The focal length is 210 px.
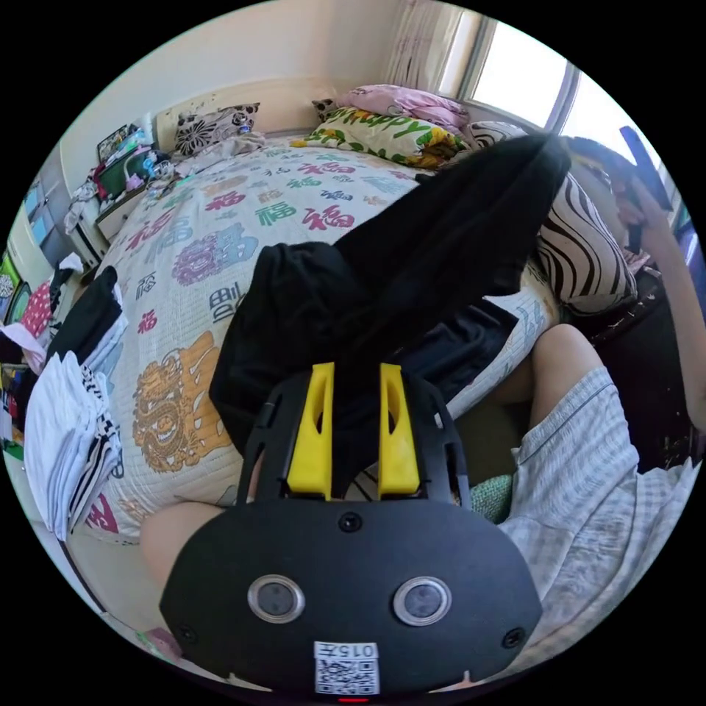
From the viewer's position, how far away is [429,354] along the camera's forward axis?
28.6 cm

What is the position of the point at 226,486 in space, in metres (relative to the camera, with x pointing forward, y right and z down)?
(0.197, -0.158, 0.155)

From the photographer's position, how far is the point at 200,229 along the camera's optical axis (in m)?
0.356

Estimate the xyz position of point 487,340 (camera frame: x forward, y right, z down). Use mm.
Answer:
(304, 220, -34)

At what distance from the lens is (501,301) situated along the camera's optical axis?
0.361 meters

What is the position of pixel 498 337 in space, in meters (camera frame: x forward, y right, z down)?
(0.314, 0.253, -0.041)

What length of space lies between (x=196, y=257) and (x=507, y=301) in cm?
65.5

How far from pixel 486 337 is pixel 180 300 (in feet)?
1.730

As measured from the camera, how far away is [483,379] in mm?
312

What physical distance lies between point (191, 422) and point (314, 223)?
0.425m

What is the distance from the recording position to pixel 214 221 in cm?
37.2

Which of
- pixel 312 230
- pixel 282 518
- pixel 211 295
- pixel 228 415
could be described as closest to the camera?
pixel 282 518

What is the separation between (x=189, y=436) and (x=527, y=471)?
455 mm

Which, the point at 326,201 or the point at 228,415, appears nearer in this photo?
the point at 228,415

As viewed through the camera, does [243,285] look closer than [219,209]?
Yes

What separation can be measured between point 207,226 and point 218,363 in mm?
403

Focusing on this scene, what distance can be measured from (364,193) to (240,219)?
34.0cm

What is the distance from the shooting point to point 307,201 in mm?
418

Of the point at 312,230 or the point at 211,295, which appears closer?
the point at 211,295

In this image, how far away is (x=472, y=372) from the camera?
0.291m

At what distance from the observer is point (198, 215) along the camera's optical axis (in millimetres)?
378

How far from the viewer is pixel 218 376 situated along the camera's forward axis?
220 millimetres

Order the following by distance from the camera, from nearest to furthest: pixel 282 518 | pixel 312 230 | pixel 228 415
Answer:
1. pixel 282 518
2. pixel 228 415
3. pixel 312 230
